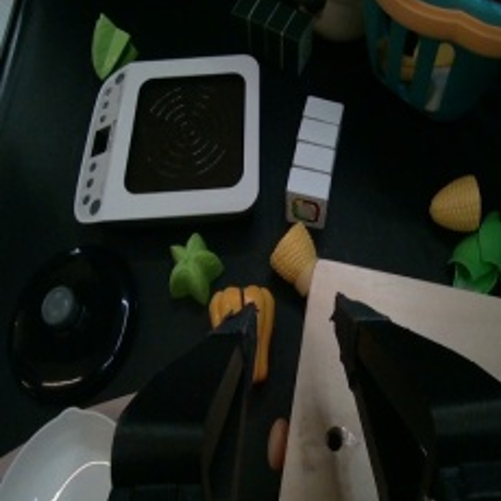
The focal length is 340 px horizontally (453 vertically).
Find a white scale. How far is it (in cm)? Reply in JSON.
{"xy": [175, 138], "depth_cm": 33.0}
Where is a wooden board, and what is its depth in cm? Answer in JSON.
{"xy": [489, 349], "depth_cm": 16.5}
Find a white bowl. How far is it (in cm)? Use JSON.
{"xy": [55, 486], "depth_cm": 25.0}
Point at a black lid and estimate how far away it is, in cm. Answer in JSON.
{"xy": [66, 323], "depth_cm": 27.4}
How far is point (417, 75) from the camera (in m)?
0.315
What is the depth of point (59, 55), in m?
0.424
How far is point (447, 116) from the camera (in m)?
0.340
